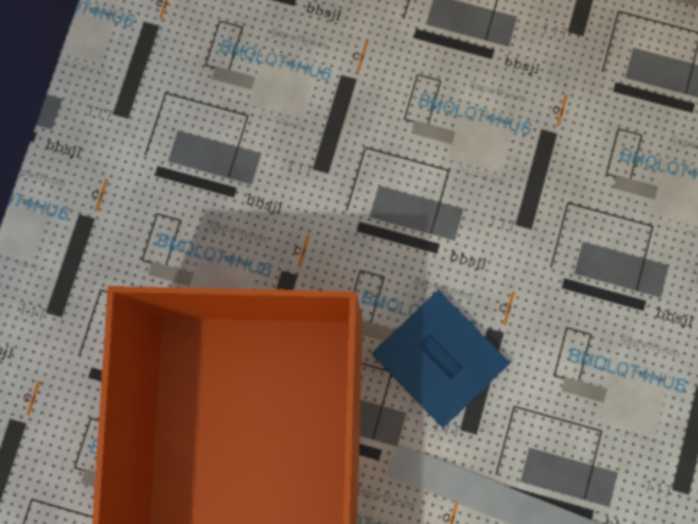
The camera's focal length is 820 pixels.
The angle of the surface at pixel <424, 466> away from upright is 90 degrees.
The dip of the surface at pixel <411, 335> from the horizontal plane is 1 degree.
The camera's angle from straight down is 13 degrees.
